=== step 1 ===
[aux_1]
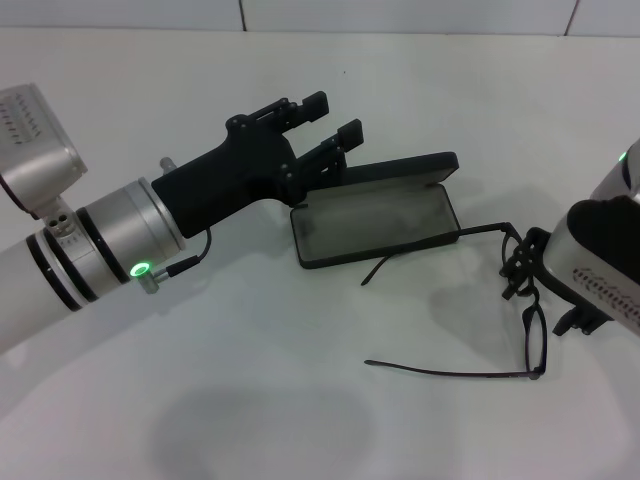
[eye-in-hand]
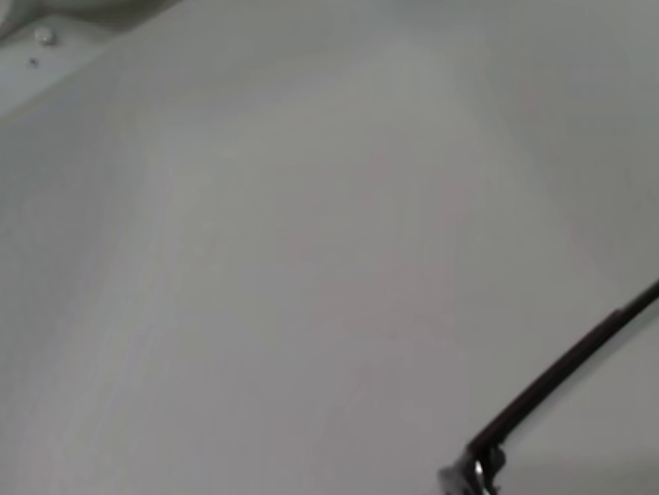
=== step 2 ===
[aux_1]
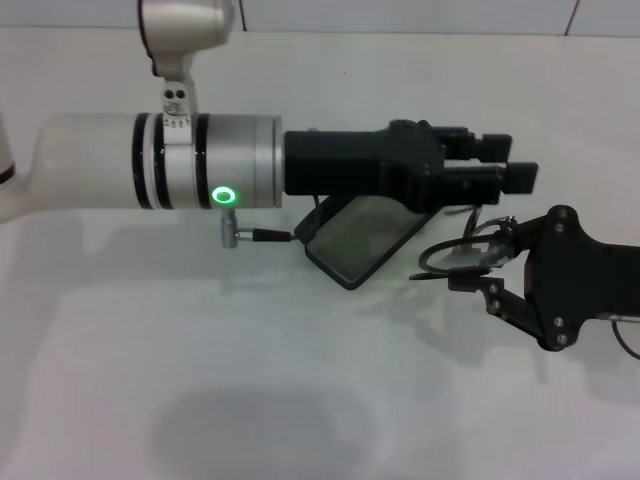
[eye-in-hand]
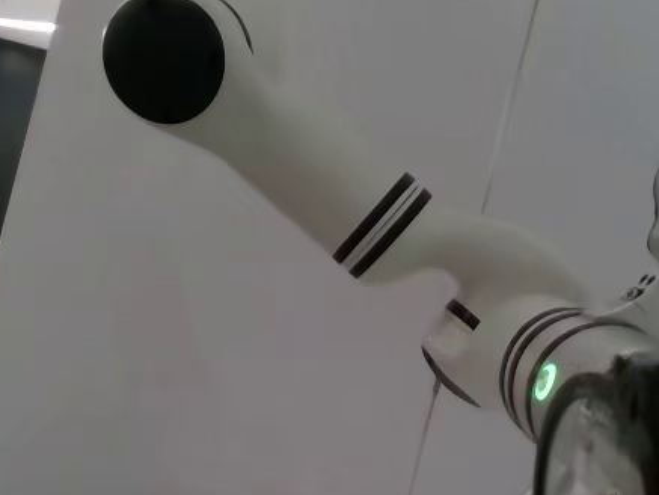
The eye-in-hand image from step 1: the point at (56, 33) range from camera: 0.668m
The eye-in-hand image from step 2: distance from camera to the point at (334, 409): 0.731m
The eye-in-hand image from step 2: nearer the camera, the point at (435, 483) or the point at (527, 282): The point at (527, 282)
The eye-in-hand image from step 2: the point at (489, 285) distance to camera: 0.458m
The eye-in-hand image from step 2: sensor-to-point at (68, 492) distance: 0.731m
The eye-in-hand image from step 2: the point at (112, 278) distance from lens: 0.730m
